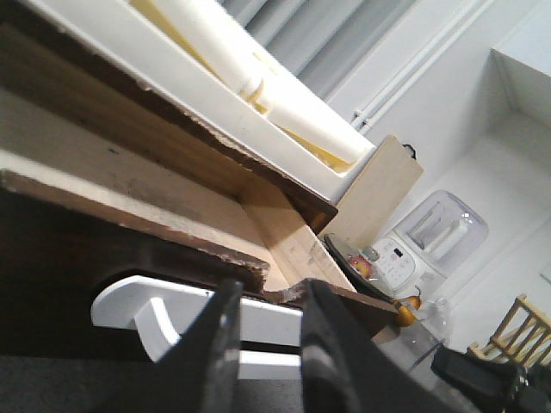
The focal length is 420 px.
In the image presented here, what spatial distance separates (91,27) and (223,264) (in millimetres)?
153

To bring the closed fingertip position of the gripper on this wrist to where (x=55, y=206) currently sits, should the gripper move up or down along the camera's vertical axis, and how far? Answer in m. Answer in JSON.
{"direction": "up", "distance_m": 0.027}

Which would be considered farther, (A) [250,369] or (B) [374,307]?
(B) [374,307]

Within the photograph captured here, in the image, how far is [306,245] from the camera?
1.530 feet

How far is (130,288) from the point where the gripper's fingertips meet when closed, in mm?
100

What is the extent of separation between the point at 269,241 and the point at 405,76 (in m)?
0.89

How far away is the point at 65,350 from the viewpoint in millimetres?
204

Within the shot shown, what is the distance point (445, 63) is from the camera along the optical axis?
126.6cm

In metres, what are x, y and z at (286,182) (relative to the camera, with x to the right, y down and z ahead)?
(0.010, -0.006, 0.405)

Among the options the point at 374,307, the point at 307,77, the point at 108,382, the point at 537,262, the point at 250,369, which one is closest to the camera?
the point at 108,382

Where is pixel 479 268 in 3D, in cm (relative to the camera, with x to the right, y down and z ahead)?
(71.1, 27.5, 149.3)

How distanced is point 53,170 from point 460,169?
161.5cm

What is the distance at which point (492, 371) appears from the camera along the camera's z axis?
394mm

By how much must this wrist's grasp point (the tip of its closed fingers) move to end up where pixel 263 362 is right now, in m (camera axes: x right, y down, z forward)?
(-0.007, 0.063, 0.120)

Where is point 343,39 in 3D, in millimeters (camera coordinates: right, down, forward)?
(174, -390, 1107)

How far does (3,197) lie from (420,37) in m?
1.22

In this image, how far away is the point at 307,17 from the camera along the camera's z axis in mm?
1026

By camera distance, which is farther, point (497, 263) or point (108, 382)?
point (497, 263)

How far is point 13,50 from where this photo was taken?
31.2cm

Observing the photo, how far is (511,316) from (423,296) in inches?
10.08

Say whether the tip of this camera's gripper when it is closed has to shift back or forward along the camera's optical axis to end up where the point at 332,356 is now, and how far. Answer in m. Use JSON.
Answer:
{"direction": "back", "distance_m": 0.026}

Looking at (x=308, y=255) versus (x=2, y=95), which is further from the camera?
(x=308, y=255)

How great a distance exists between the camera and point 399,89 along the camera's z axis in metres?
1.23

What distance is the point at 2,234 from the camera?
0.487 ft

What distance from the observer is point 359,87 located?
1186mm

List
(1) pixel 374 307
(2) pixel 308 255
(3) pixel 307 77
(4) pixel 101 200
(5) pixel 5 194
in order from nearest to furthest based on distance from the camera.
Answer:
(5) pixel 5 194 → (4) pixel 101 200 → (1) pixel 374 307 → (2) pixel 308 255 → (3) pixel 307 77

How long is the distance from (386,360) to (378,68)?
1188 mm
